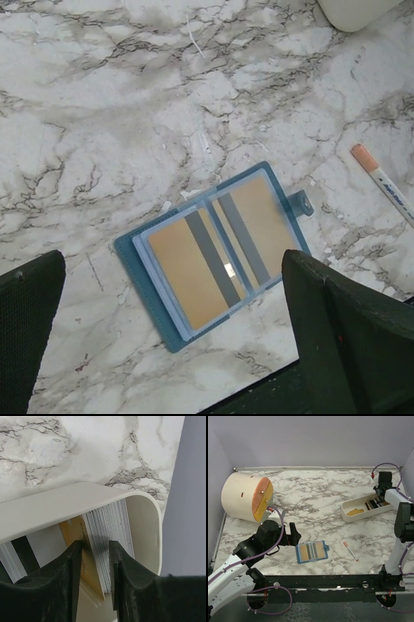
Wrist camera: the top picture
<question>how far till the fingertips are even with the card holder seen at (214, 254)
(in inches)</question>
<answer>3.6 inches</answer>
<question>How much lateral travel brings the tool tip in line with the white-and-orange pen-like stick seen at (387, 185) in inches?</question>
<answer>right 8.4 inches</answer>
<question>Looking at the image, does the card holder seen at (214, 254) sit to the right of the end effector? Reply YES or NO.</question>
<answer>YES</answer>
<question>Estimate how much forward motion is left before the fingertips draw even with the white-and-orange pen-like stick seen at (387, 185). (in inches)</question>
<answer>7.4 inches</answer>
